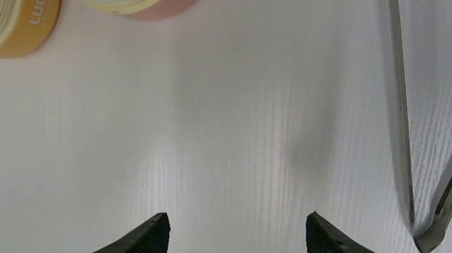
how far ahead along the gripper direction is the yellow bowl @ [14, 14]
About 0.172 meters
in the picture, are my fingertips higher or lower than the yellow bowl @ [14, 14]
Lower
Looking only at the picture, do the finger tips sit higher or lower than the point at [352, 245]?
Higher
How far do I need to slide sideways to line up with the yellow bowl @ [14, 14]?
Left 0.162 meters
